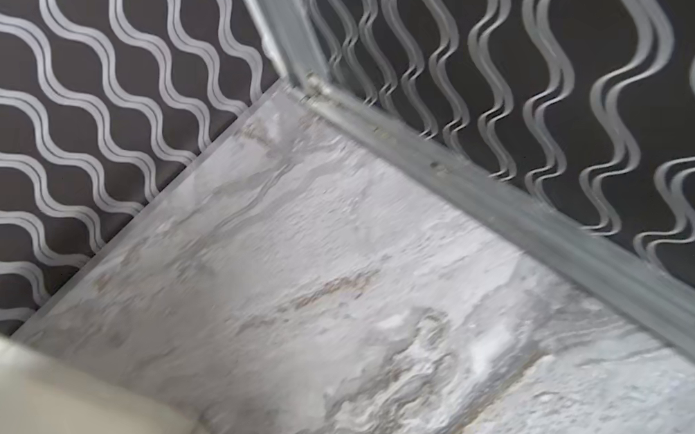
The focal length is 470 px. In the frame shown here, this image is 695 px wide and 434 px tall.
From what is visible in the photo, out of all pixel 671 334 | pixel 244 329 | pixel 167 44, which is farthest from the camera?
pixel 167 44

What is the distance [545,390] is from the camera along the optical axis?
1.001 feet

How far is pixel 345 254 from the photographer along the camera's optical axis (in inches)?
15.33

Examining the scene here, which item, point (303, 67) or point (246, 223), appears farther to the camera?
point (303, 67)

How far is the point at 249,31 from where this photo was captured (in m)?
0.53

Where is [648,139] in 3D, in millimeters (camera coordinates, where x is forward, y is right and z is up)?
(282, 157, 38)

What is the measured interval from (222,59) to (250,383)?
0.34 metres

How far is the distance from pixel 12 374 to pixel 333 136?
0.33 m

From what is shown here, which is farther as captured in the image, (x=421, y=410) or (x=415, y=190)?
(x=415, y=190)

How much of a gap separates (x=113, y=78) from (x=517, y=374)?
438 millimetres

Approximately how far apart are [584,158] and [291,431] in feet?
0.86

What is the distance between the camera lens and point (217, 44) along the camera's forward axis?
510 mm

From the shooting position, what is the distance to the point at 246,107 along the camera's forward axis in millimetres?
562

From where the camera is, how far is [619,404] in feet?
0.96

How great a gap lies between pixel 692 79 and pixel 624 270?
0.521ft

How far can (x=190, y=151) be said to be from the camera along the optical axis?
0.54 meters

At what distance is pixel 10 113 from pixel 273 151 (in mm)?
257

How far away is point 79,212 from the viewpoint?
48.1 centimetres

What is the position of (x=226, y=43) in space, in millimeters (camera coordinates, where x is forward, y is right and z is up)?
(516, -142, 184)

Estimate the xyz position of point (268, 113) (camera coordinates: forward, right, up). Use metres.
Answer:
(0.496, -0.089, 0.104)

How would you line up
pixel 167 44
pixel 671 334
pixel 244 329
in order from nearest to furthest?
pixel 671 334 → pixel 244 329 → pixel 167 44

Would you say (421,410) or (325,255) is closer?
(421,410)

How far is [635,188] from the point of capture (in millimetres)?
317
